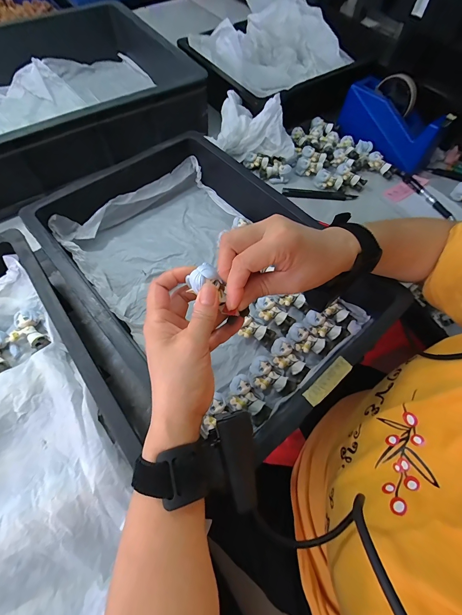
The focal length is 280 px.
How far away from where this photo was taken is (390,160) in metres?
0.540

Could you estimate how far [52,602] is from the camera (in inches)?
9.83

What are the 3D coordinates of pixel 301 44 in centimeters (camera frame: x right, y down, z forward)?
(15.7, -58.9, 62.8)

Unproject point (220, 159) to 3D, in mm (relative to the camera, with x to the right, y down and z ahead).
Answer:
(-17, -247, 469)

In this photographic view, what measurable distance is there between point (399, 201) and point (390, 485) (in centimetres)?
48.2

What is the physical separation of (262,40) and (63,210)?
0.625 metres

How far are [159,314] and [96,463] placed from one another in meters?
0.168

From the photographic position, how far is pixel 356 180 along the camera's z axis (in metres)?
0.541

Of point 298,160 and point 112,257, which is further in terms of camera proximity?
point 298,160

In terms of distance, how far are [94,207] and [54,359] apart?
0.254 metres

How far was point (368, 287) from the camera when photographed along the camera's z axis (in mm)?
356

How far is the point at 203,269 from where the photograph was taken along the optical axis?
0.241 meters

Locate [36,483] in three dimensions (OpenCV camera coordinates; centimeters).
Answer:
(-18.8, 17.1, 27.1)

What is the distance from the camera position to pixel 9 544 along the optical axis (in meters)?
0.246

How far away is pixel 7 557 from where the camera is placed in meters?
0.244

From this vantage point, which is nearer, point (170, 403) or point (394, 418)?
point (170, 403)

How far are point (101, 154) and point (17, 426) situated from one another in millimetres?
494

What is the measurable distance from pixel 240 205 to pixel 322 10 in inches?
19.63

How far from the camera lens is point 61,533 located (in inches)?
9.95

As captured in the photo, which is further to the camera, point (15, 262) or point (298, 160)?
point (298, 160)

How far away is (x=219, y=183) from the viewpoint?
0.505m

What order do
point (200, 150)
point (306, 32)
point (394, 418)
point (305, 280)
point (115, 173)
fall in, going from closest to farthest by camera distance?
point (305, 280), point (394, 418), point (115, 173), point (200, 150), point (306, 32)

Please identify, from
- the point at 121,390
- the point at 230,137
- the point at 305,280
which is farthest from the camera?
the point at 230,137
